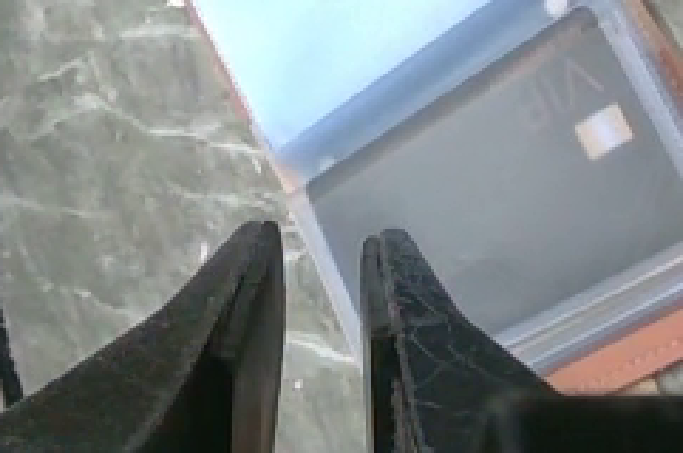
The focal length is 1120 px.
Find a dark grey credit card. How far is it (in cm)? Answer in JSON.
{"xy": [534, 182], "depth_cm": 24.5}
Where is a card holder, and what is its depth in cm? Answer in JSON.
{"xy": [452, 75], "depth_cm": 25.7}
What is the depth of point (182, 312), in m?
0.110
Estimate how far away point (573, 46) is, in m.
0.240
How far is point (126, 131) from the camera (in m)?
0.326
